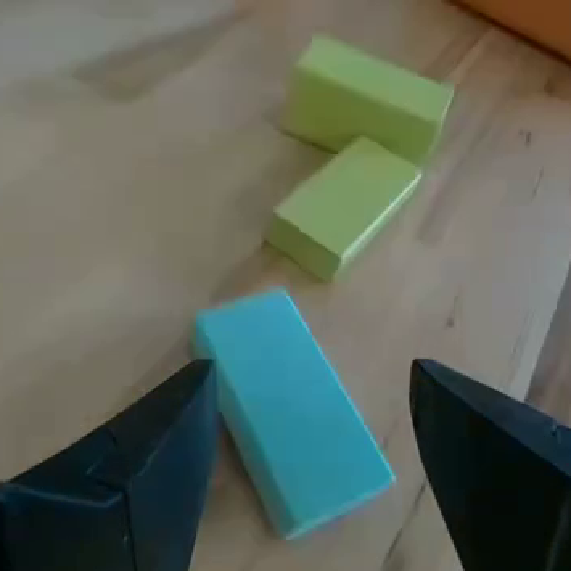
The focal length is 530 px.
What gripper opening do I need for the bar, in cm?
Approximately 3.0 centimetres
How far from the camera would you say the bar is, in cm?
Approximately 17.9 centimetres
